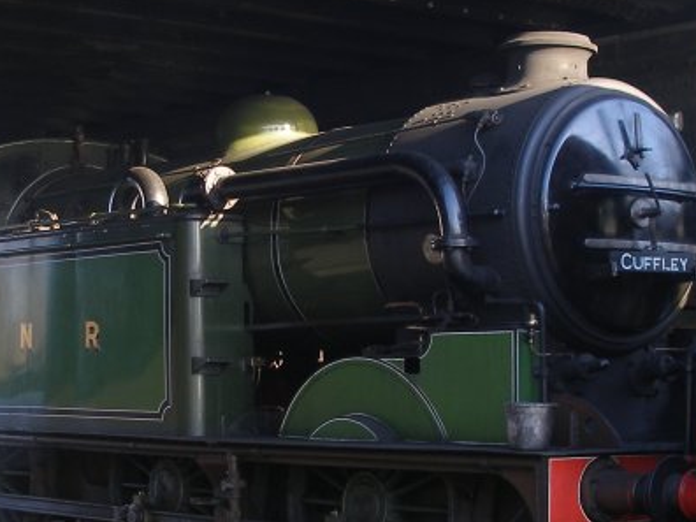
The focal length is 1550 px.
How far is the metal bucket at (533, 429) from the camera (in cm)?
800.8
